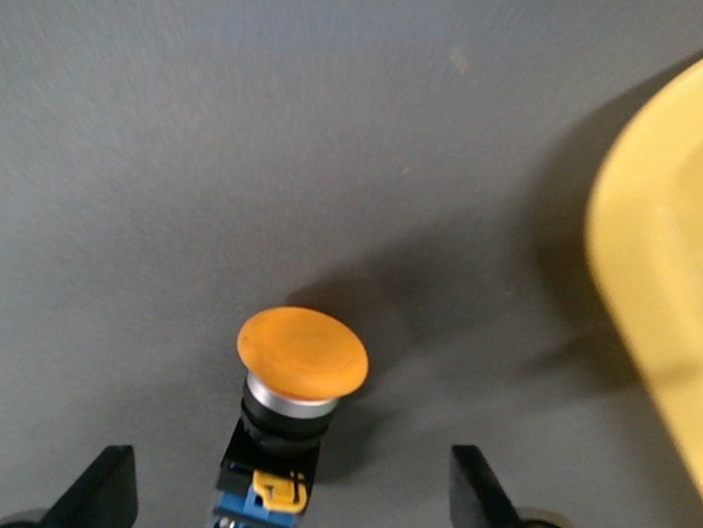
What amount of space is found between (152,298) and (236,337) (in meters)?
0.031

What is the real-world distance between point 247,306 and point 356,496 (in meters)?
0.090

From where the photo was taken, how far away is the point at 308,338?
0.538 ft

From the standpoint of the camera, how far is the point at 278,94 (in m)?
0.150

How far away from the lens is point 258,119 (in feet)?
0.503

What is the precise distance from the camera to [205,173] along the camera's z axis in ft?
0.527

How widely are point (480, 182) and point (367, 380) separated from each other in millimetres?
77

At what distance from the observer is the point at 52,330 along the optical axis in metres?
0.186

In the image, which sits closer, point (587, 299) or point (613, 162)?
point (613, 162)

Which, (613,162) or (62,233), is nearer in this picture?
(613,162)

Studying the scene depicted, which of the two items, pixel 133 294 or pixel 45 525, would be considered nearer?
pixel 45 525

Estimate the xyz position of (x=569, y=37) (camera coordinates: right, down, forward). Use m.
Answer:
(0.055, -0.057, 0.140)

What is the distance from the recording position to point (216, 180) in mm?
161

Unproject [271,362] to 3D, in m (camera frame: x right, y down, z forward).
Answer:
(-0.024, 0.029, 0.156)

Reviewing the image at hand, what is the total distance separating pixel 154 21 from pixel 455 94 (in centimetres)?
8.4

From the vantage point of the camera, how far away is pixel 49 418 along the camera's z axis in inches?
7.98

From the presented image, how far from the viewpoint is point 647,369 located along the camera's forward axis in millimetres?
141
